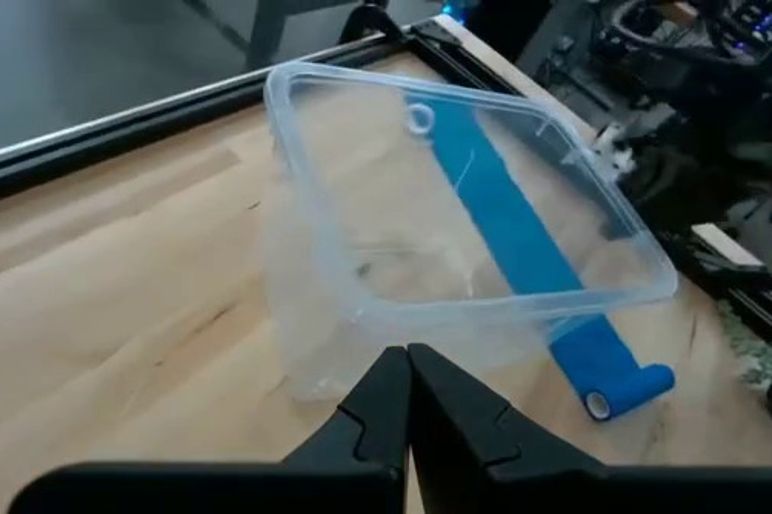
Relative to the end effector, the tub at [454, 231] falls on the right.
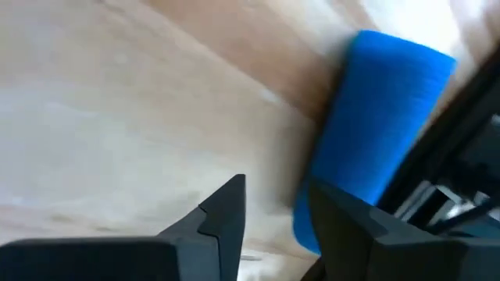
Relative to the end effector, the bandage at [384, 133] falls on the right.
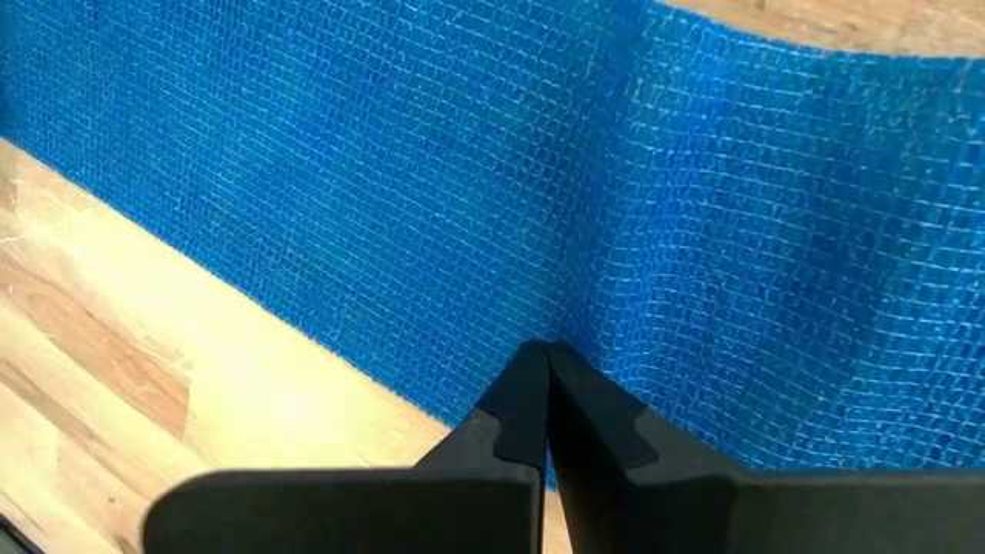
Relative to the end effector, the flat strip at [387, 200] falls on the left.
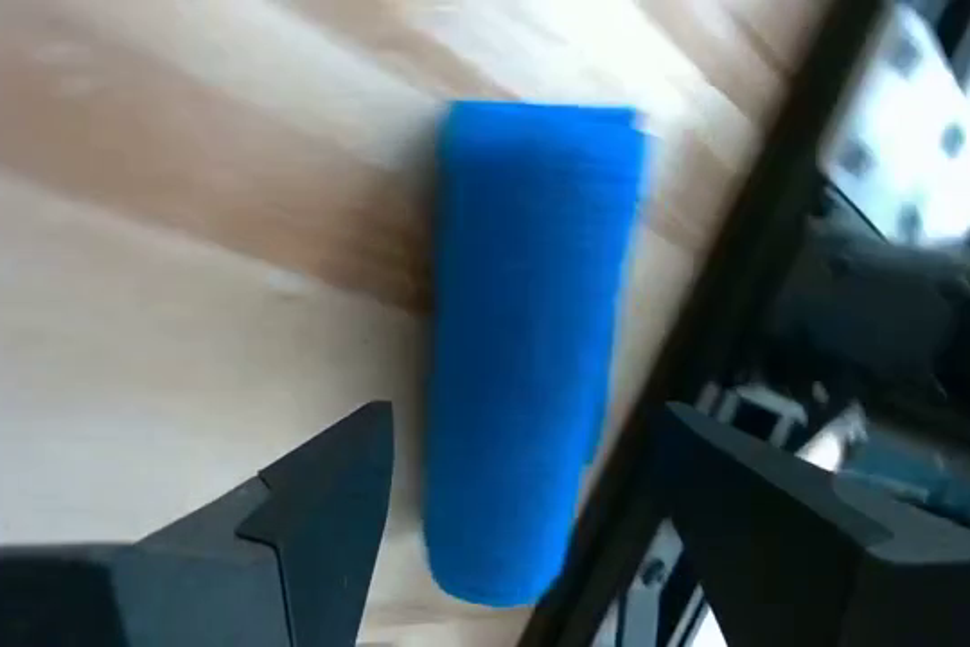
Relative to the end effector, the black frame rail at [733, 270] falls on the right.
